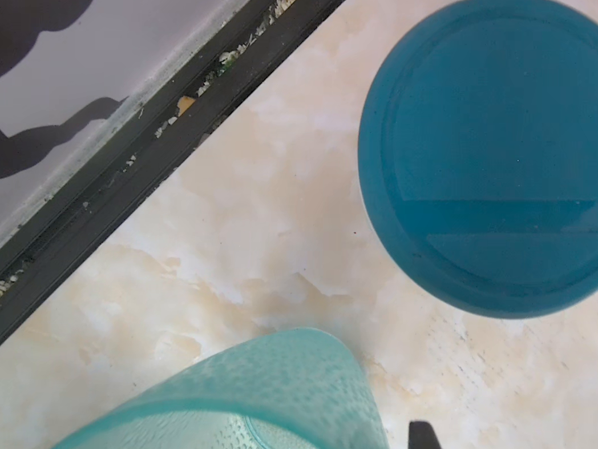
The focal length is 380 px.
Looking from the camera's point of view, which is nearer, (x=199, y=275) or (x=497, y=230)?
(x=497, y=230)

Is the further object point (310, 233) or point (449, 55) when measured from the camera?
point (310, 233)

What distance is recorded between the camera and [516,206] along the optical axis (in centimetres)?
9.2

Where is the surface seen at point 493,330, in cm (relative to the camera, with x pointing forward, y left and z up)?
(16.5, -9.2, -4.7)

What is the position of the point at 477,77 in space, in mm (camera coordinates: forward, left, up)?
(94, -47, 36)

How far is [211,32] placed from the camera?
0.25 metres

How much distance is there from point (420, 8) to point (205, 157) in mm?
122

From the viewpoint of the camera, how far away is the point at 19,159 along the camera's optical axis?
236 mm

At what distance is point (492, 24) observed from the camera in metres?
0.09

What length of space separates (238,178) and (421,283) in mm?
113

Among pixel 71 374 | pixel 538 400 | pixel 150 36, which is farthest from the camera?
pixel 150 36

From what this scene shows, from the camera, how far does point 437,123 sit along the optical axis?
0.314 feet

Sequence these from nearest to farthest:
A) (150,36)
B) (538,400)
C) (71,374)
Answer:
(538,400), (71,374), (150,36)

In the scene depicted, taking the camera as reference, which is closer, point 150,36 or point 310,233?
point 310,233

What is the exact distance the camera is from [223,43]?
0.25 meters

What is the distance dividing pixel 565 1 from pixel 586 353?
0.16m

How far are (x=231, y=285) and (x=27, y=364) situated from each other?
0.10 m

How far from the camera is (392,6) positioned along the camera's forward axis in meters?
0.18

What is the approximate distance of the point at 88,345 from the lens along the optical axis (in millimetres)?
197

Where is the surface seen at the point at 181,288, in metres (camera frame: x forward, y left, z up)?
(0.191, 0.051, -0.027)

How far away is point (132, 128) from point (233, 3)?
9.1cm

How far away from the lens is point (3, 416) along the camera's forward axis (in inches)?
7.95

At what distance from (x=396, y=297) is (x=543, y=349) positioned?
74 mm
